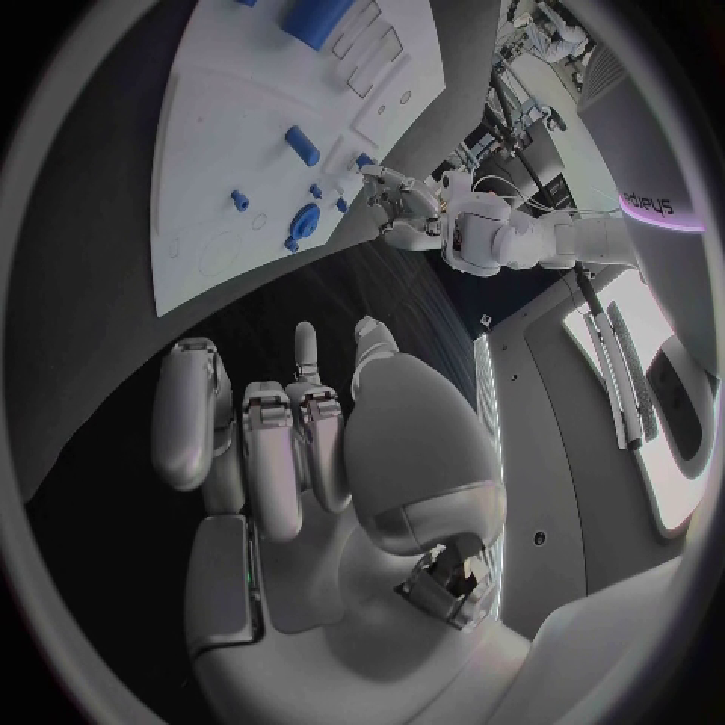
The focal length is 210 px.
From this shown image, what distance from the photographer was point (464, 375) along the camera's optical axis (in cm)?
203.7

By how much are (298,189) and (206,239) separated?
134 millimetres

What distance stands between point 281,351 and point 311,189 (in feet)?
1.481

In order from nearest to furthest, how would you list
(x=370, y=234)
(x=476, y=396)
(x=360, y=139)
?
(x=360, y=139) → (x=370, y=234) → (x=476, y=396)

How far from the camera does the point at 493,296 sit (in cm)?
259.4

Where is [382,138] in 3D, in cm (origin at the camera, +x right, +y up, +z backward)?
(4.3, 30.1, -26.2)

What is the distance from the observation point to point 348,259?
1.151 metres

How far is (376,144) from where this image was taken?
266mm

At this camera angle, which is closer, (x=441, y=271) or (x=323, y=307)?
(x=323, y=307)

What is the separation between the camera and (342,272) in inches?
41.36

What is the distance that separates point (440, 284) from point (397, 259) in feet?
4.014

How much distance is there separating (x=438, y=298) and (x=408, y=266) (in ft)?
2.161

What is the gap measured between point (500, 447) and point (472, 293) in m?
1.982

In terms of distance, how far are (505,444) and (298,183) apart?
193.6 centimetres

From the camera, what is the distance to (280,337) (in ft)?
2.117

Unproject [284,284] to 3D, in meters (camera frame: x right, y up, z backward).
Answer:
(-0.282, 0.240, -0.738)

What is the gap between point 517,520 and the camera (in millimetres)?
939

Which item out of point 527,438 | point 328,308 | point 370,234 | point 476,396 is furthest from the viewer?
point 476,396

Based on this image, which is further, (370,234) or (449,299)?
(449,299)

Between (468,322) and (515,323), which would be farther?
(468,322)

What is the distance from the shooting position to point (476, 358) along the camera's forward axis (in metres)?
2.619

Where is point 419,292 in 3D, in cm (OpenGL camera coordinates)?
(62.5, 56.5, -195.7)

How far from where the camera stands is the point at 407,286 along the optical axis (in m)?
1.776
